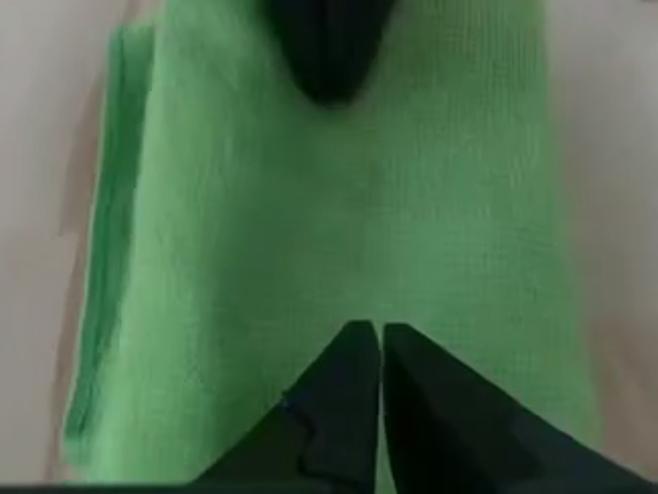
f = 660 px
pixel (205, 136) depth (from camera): 12 cm.
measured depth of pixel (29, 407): 15 cm.
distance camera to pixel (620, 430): 15 cm.
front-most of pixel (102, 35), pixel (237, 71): Pixel (237, 71).
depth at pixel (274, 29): 12 cm.
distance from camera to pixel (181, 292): 11 cm.
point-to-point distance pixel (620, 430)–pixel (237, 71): 11 cm.
